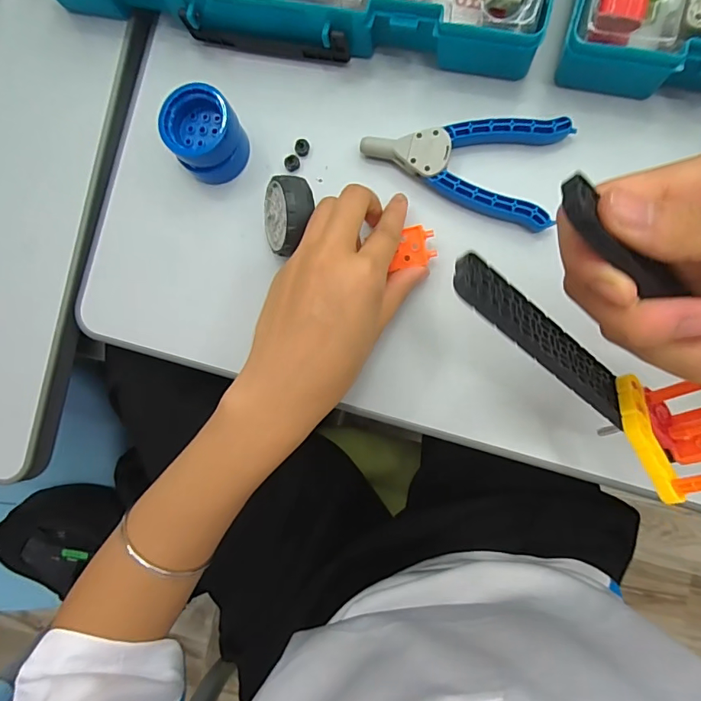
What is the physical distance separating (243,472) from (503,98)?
0.291 metres

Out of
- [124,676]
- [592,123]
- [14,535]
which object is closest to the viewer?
[124,676]

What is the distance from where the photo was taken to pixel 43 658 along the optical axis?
266 mm

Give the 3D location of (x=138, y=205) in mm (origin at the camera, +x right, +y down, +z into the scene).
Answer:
(-158, -109, 336)

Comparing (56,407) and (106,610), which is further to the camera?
(56,407)

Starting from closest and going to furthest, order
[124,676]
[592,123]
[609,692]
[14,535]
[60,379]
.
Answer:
[609,692], [124,676], [592,123], [60,379], [14,535]

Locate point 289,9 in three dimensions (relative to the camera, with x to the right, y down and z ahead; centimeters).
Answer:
(-4.0, -22.3, 29.4)

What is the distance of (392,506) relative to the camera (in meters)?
0.568

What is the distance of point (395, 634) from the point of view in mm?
306

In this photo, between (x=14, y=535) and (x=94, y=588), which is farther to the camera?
(x=14, y=535)

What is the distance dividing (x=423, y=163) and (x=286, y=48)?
13.2 cm

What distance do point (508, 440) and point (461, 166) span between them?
0.186 meters

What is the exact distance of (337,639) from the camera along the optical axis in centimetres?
31.4

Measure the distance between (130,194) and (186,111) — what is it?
0.076 m

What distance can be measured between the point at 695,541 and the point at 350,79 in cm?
99.2

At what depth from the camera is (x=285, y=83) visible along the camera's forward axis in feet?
1.065

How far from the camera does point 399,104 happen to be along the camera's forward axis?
1.028ft

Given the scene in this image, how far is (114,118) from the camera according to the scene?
34.1 cm

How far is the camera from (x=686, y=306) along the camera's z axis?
14.6cm

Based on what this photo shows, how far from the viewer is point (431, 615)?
0.329 metres

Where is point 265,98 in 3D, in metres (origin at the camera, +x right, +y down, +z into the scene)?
(-0.061, -0.182, 0.324)

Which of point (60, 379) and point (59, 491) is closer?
point (60, 379)

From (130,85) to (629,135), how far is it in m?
0.353
